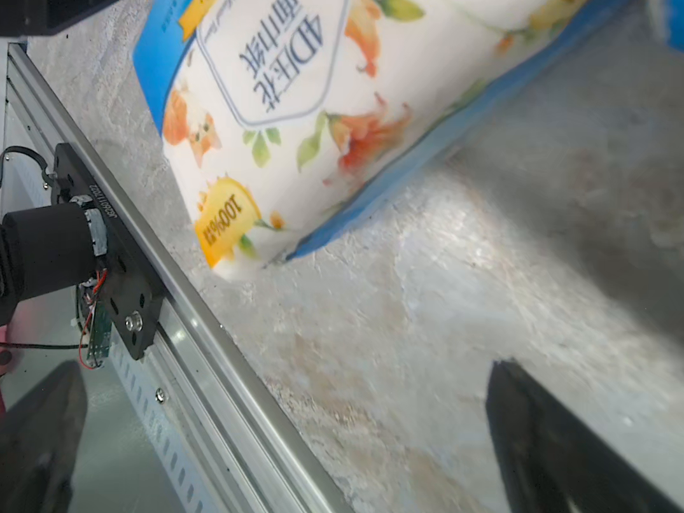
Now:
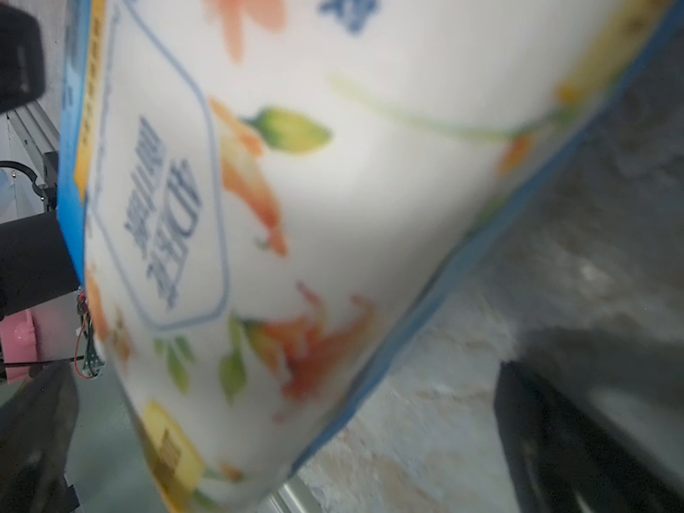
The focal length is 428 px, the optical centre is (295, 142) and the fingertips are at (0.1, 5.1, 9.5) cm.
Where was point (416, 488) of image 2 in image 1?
[445, 477]
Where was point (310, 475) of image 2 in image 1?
[335, 466]
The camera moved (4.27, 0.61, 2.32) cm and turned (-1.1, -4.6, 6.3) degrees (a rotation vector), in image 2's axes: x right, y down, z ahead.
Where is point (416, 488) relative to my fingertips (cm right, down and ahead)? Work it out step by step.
Match in image 1: (445, 477)
Lens distortion: small
Without the rotation = (445, 477) rotated by (1.1, 4.6, -6.3) degrees = (519, 455)
Parallax in x = 519 − 416 = 103 px
Pixels from centre = 519 − 295 = 224 px
Depth = (focal length × move right − pixels from centre × move ahead) / parallax = (428 × 4.27 − 224 × 2.32) / 103 = (1827.56 − 519.68) / 103 = 1307.88 / 103 = 12.7 cm
Right of the camera ≈ 3.6 cm
Down from the camera ≈ 9.6 cm
Offset = (right, down, depth) − fingertips = (3.6, 9.6, 12.7) − (0.1, 5.1, 9.5) = (3.5, 4.5, 3.2) cm
Between the fingers? no
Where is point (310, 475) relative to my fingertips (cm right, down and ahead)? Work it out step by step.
Match in image 1: (335, 466)
Lens distortion: small
Without the rotation = (335, 466) rotated by (1.1, 4.6, -6.3) degrees = (404, 450)
Parallax in x = 404 − 310 = 94 px
Pixels from centre = 404 − 295 = 109 px
Depth = (focal length × move right − pixels from centre × move ahead) / parallax = (428 × 4.27 − 109 × 2.32) / 94 = (1827.56 − 252.88) / 94 = 1574.68 / 94 = 16.8 cm
Right of the camera ≈ 0.6 cm
Down from the camera ≈ 12.2 cm
Offset = (right, down, depth) − fingertips = (0.6, 12.2, 16.8) − (0.1, 5.1, 9.5) = (0.5, 7.1, 7.3) cm
Between the fingers? no
